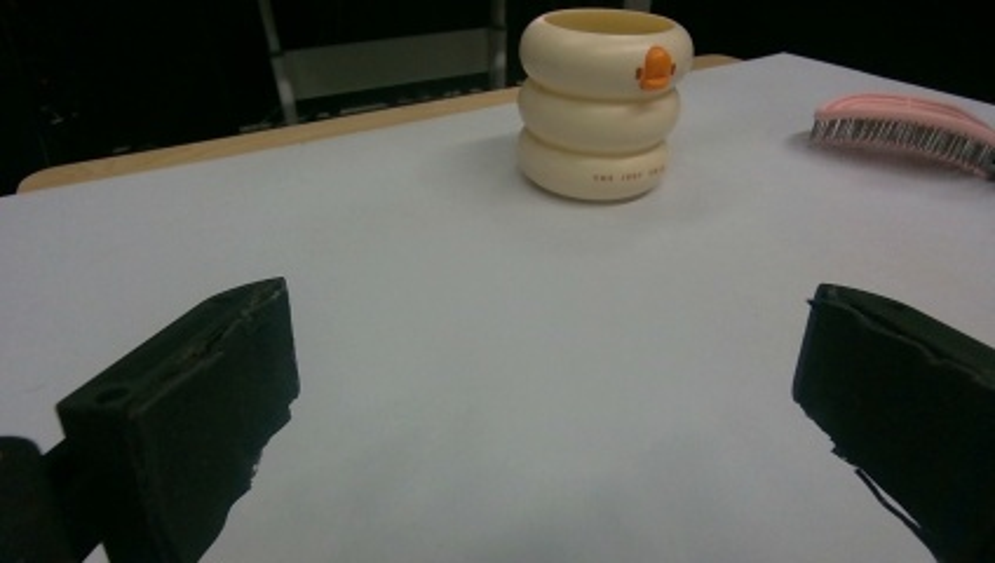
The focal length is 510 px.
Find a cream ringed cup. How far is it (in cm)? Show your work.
Pixel: (599, 106)
Edge pixels: (520, 103), (680, 107)
Size in pixels = √((680 - 520)² + (107 - 103)²) = 160 px
Real size ≈ 9.6 cm
Depth = focal length × real size / size in pixels = 510 × 9.6 / 160 = 30.6 cm
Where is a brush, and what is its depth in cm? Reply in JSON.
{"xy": [904, 125], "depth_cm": 36.6}
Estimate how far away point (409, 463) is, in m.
0.18
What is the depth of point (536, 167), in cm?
32.7
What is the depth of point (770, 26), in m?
1.23
